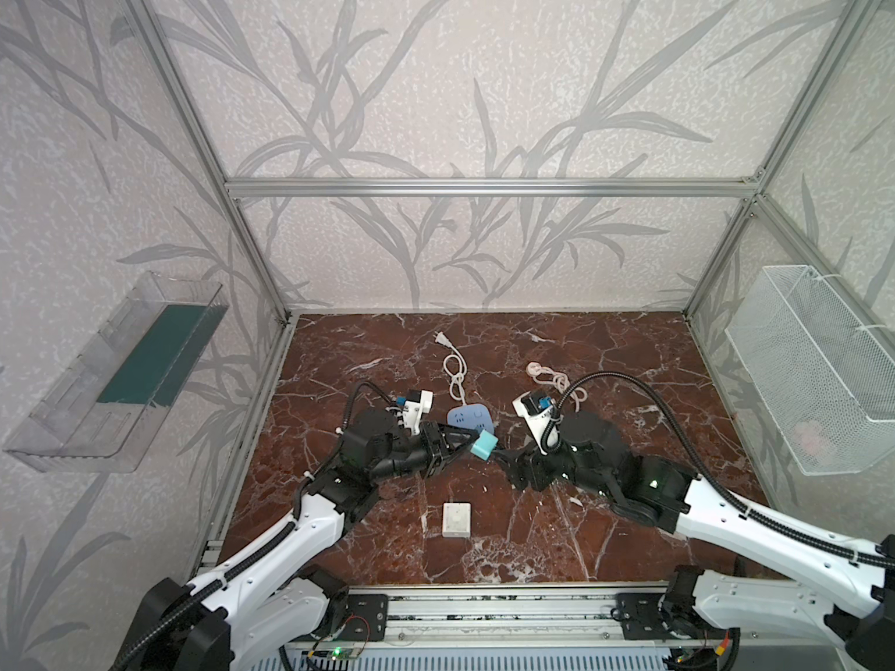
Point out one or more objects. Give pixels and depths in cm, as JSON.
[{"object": "white charger adapter", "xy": [457, 523], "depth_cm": 83.5}, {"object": "right base wiring", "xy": [697, 668], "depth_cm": 72.8}, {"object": "aluminium front rail", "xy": [608, 613], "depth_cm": 73.7}, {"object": "electronics board with wires", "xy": [335, 653], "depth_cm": 72.1}, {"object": "white plug cable", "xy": [454, 366], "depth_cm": 111.5}, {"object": "white wire mesh basket", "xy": [848, 417], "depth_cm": 62.4}]
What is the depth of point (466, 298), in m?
1.252
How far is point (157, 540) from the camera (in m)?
0.788
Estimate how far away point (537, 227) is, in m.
1.079
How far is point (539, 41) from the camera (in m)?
0.779
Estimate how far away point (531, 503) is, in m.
0.892
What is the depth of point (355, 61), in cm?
80.2
